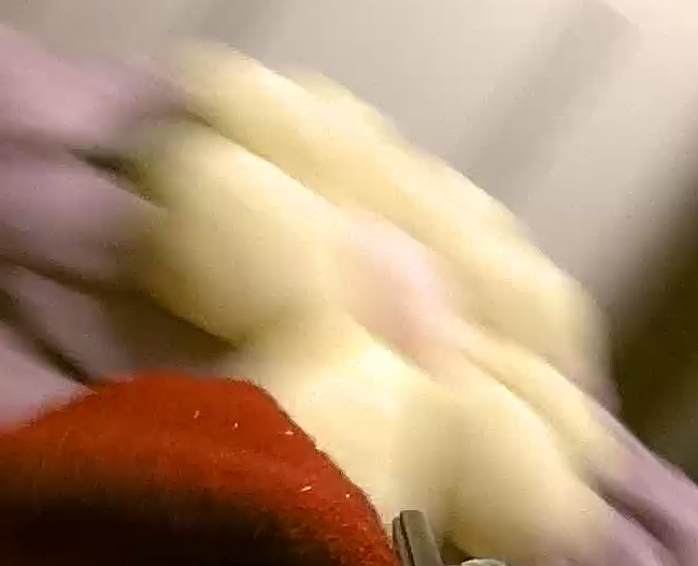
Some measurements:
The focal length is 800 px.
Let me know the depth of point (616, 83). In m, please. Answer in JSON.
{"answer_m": 2.133}
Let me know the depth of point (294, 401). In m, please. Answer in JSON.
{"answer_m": 0.560}
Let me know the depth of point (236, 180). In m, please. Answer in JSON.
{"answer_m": 0.581}
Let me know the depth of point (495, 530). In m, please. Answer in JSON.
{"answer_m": 0.610}
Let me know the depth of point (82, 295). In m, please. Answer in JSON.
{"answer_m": 0.561}
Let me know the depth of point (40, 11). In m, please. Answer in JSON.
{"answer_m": 1.942}
